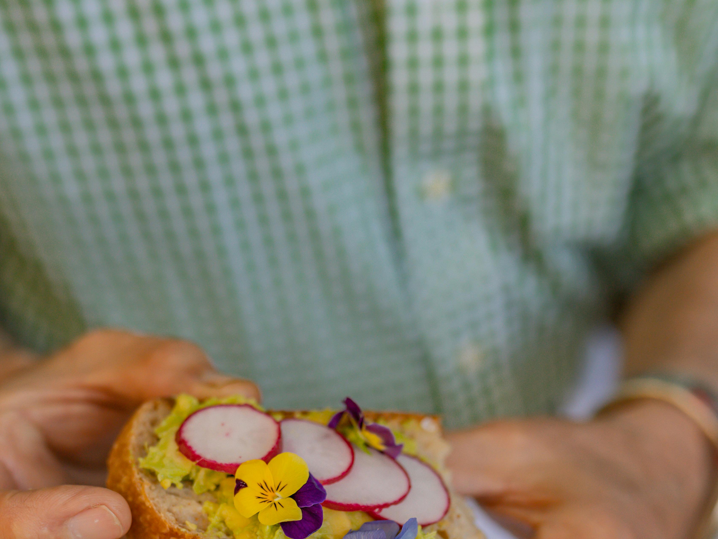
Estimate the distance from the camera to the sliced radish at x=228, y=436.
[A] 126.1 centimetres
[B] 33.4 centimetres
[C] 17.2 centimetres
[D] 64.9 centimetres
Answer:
B
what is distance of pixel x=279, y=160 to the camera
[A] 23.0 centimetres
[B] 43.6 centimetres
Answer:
B
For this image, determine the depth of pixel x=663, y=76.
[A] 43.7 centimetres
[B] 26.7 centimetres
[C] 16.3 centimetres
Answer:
A
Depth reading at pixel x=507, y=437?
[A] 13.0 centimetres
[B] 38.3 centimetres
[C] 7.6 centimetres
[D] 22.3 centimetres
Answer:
B
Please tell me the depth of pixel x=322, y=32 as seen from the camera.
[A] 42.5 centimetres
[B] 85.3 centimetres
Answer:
A
